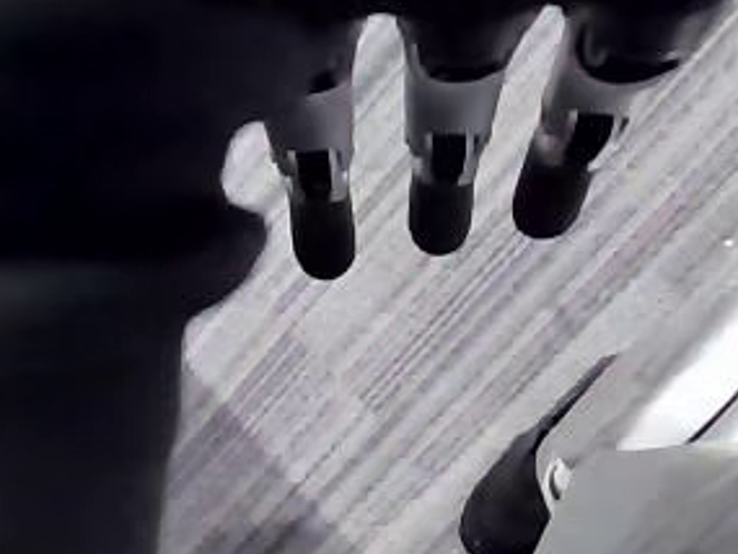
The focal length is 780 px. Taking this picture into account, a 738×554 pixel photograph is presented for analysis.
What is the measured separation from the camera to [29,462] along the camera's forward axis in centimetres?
5.9

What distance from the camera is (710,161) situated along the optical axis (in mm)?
565

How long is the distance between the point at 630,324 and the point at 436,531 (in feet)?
0.68

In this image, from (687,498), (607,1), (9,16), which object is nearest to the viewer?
(9,16)

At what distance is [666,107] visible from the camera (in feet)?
1.89

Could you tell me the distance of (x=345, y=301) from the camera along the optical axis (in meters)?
0.62

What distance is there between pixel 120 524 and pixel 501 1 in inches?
2.38

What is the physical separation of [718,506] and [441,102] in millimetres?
87

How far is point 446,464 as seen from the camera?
579mm

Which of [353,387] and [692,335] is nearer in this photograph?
[692,335]

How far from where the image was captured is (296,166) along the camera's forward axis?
153 millimetres

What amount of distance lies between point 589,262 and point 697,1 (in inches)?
19.77

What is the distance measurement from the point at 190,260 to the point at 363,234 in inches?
21.99

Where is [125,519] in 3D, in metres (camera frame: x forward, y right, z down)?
(0.068, -0.022, 0.022)

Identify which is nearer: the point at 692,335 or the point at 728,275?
the point at 692,335

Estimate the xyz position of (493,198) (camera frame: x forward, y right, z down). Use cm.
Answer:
(60.1, 9.2, -5.6)

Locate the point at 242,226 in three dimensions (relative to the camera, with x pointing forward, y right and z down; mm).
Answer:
(69, -11, -4)

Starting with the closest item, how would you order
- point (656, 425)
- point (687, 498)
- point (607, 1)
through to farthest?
1. point (607, 1)
2. point (687, 498)
3. point (656, 425)

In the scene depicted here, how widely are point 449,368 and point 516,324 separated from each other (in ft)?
0.19

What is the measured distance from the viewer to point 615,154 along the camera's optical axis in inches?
22.86

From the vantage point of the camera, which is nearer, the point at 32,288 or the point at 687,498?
the point at 32,288

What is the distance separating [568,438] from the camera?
0.37 m

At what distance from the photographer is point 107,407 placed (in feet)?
0.21
